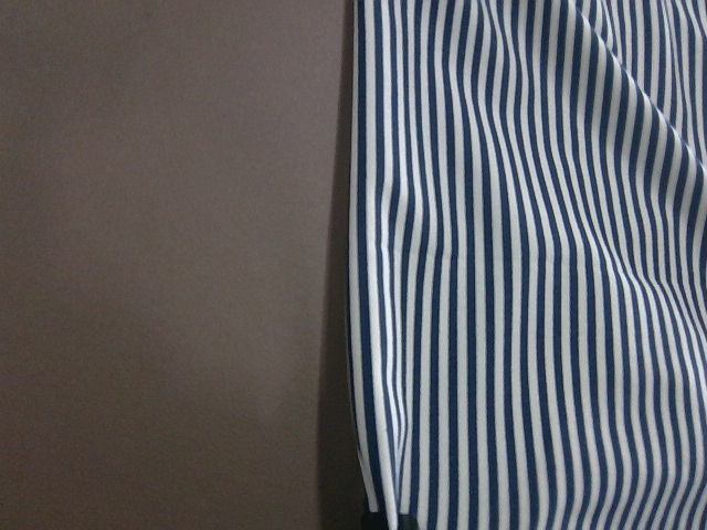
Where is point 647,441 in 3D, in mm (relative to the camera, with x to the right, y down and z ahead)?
(112, 66, 195)

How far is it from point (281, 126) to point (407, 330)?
0.08 meters

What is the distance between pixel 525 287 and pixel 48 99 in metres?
0.17

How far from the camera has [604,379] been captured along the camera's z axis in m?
0.20

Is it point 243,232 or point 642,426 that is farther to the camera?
point 642,426

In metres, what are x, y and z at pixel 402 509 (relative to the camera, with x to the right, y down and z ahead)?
(0.015, 0.076, 0.162)

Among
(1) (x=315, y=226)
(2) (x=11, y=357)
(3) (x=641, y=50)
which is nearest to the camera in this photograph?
(2) (x=11, y=357)

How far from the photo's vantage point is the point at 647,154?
0.22 meters

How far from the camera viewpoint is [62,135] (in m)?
0.15

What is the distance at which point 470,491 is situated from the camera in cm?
17.2

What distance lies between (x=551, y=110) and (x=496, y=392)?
4.56 inches

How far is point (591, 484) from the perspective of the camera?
0.606 ft

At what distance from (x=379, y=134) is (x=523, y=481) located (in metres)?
0.13

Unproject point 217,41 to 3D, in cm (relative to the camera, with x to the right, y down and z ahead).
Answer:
(-4.7, -7.7, 17.5)

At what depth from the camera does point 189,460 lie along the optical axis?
0.486 ft

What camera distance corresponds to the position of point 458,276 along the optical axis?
0.19m

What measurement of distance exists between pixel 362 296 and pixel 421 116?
0.245 ft

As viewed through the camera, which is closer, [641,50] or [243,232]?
[243,232]

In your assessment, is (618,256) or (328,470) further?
(618,256)

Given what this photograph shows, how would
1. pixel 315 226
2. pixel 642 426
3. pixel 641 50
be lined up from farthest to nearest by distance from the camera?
1. pixel 641 50
2. pixel 642 426
3. pixel 315 226

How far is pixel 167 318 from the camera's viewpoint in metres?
0.15

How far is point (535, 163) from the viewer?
0.21 m

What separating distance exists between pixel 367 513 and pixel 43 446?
3.63 inches
